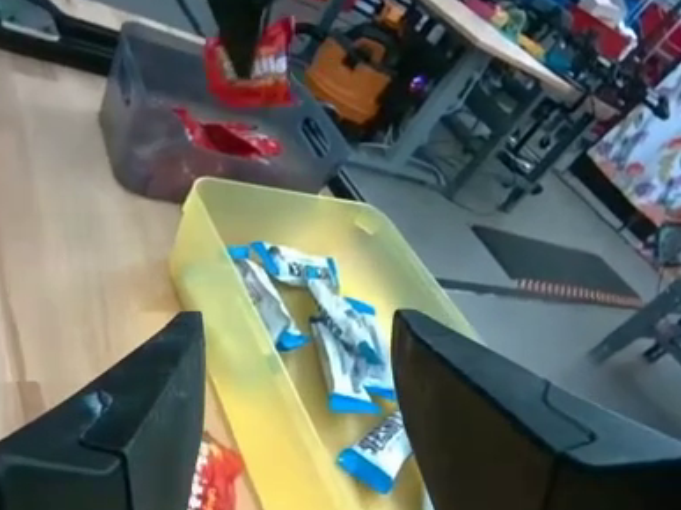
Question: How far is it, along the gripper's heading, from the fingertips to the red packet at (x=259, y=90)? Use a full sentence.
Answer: The gripper's remaining advance to be level with the red packet at (x=259, y=90) is 369 millimeters.

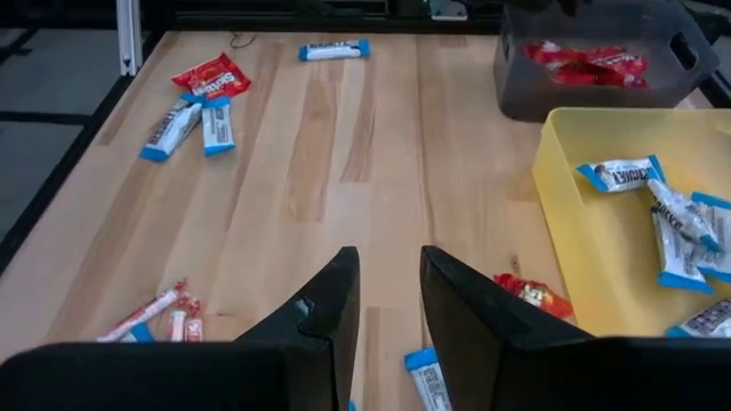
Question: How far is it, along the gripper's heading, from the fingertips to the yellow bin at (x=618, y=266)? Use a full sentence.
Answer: The gripper's remaining advance to be level with the yellow bin is 183 millimeters.

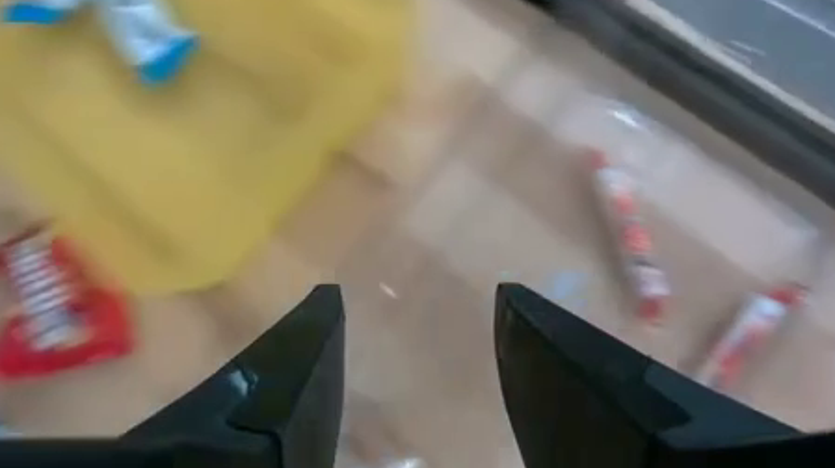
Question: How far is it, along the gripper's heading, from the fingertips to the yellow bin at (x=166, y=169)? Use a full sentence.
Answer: The gripper's remaining advance to be level with the yellow bin is 220 millimeters.

